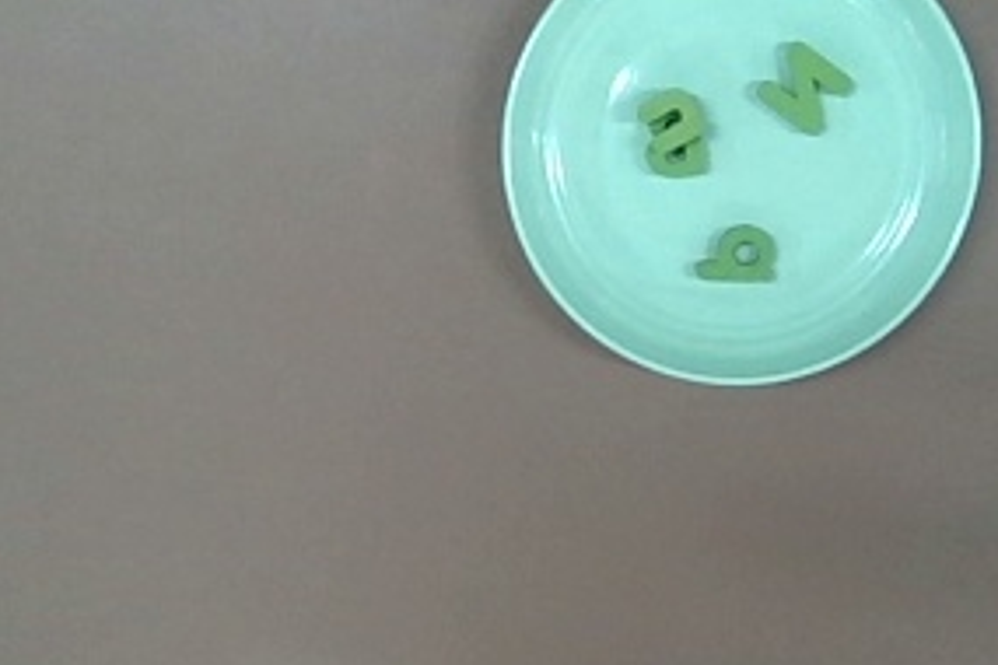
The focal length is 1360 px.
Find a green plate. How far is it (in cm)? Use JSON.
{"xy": [660, 148], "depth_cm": 58.0}
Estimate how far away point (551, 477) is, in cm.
62.6
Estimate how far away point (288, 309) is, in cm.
61.8
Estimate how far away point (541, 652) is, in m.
0.642
